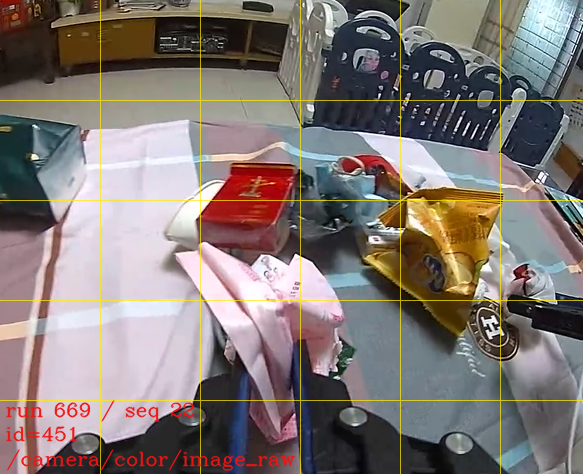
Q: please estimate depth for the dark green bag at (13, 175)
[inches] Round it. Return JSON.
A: {"estimate_in": 10}
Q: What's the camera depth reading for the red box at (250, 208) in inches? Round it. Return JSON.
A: {"estimate_in": 10}
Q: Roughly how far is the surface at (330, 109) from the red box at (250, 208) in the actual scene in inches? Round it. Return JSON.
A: {"estimate_in": 56}
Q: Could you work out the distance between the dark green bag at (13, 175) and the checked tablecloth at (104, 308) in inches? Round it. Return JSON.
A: {"estimate_in": 7}
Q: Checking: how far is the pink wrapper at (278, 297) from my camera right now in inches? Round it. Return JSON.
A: {"estimate_in": 5}
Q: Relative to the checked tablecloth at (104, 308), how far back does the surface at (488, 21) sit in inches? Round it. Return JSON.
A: {"estimate_in": 72}
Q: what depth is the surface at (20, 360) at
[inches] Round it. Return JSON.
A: {"estimate_in": 7}
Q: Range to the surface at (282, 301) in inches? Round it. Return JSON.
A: {"estimate_in": 5}
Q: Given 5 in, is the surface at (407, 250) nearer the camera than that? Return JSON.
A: {"estimate": false}
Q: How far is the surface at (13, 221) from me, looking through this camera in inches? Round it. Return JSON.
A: {"estimate_in": 11}
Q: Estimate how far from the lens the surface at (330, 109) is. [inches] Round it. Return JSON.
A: {"estimate_in": 60}
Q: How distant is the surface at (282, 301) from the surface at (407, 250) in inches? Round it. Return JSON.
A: {"estimate_in": 8}
